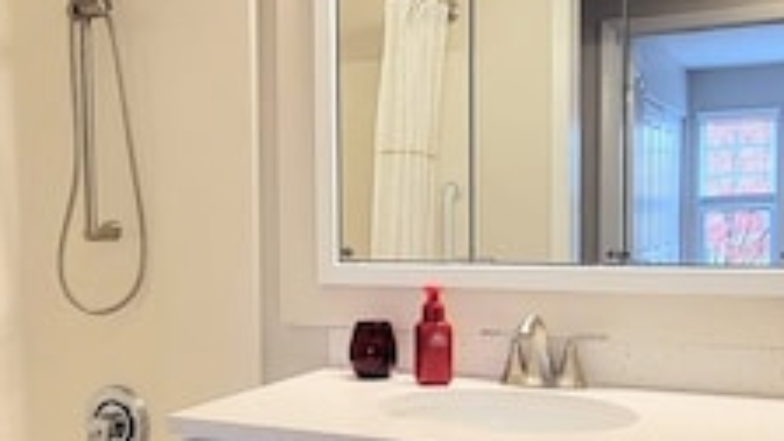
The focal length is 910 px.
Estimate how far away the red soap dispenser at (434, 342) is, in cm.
165.3
